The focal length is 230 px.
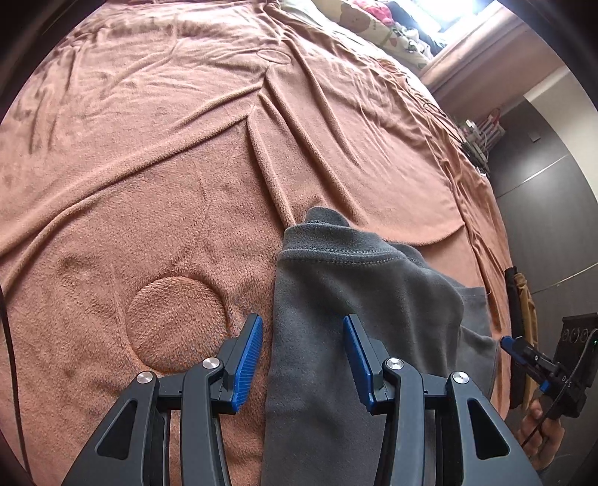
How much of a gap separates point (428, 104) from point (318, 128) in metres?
0.719

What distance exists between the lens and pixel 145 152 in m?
0.127

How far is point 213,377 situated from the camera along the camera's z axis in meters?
0.072

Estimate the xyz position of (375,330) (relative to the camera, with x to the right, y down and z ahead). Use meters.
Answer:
(0.047, 0.045, 0.133)

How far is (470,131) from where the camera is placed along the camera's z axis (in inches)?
39.63

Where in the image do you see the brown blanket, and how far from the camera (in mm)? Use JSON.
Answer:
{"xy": [168, 156], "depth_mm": 138}

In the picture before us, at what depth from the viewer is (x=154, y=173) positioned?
5.08 inches

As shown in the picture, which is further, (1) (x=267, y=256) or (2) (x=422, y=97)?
(2) (x=422, y=97)

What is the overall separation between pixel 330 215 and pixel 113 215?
0.476ft

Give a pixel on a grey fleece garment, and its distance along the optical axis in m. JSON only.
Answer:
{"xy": [355, 291], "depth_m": 0.135}

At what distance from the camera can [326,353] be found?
12.1cm

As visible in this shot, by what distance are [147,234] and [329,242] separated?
0.365ft

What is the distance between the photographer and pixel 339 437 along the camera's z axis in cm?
10.3

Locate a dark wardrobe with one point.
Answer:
[552, 209]

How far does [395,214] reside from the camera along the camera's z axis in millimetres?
237

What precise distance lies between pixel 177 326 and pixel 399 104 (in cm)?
52.8

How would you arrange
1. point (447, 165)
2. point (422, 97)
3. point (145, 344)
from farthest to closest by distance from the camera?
point (422, 97) > point (447, 165) > point (145, 344)

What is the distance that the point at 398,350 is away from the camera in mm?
130

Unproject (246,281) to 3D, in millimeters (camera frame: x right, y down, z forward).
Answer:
(-32, 14, 134)

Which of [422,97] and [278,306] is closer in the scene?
[278,306]
